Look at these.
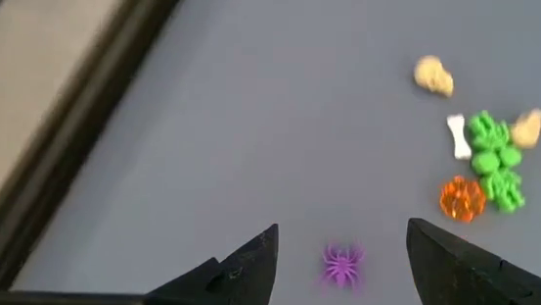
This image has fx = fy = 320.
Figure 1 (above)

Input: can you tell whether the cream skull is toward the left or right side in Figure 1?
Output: right
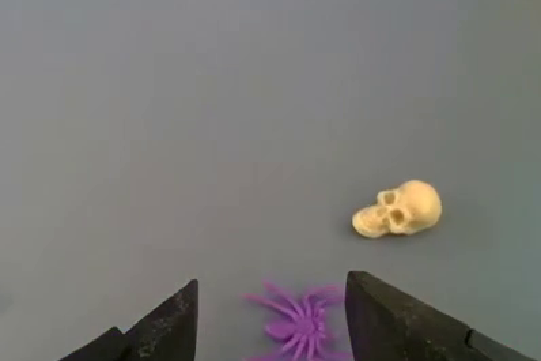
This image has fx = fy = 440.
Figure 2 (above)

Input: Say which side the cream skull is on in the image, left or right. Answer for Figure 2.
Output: right
